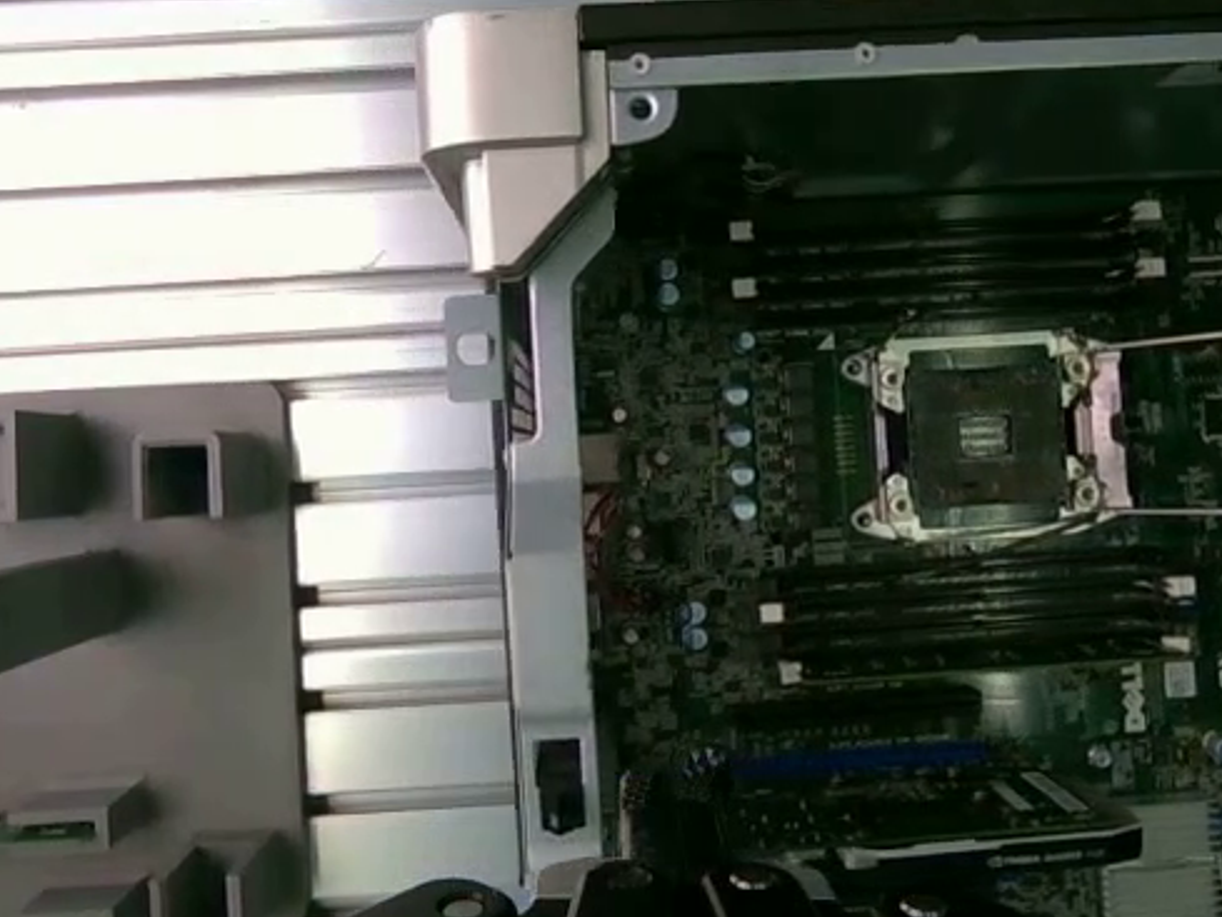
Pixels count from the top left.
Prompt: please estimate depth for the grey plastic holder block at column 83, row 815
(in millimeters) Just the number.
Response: 346

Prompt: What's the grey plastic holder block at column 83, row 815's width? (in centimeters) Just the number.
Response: 2.2

